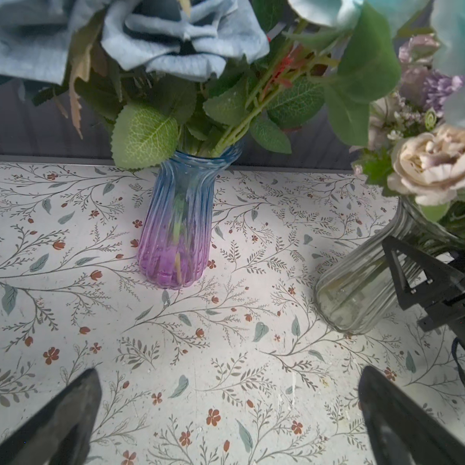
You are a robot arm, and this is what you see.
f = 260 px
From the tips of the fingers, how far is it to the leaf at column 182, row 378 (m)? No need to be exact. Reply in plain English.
The gap is 0.26m.
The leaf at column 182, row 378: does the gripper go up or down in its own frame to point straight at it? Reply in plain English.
It's down in the gripper's frame.
